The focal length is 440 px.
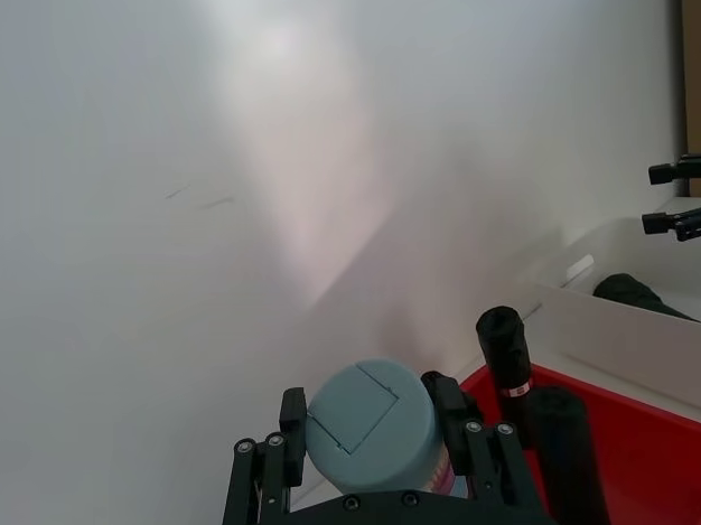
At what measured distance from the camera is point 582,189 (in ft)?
2.336

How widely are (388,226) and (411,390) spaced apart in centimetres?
37.3

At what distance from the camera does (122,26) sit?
0.358 meters

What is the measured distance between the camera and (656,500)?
39.2 centimetres

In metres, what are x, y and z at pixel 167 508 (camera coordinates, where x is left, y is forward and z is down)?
(0.177, 0.429, 0.239)

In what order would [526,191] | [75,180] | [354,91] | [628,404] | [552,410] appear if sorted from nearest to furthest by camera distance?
[552,410]
[75,180]
[628,404]
[354,91]
[526,191]

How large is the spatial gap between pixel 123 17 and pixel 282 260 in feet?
0.833

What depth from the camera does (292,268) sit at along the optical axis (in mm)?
472

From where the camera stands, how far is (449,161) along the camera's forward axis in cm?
56.2

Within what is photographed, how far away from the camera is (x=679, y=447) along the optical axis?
372mm

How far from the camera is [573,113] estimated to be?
2.209 feet

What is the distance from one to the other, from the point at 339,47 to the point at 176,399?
0.392 metres

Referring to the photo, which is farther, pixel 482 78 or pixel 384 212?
pixel 482 78

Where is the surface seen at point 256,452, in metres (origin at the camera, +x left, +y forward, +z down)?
(0.033, 0.156, 0.067)

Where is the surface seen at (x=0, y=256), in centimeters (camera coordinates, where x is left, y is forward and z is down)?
(27.1, 34.1, -0.4)

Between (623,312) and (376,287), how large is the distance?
26.6cm

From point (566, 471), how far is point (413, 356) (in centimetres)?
27.0

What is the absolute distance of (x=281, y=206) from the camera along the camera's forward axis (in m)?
0.456

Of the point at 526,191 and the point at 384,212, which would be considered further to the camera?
the point at 526,191

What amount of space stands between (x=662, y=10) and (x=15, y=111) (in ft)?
3.136

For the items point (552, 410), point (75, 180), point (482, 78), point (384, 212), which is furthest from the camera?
point (482, 78)

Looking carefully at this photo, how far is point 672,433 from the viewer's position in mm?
373

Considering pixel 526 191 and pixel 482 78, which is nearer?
pixel 482 78
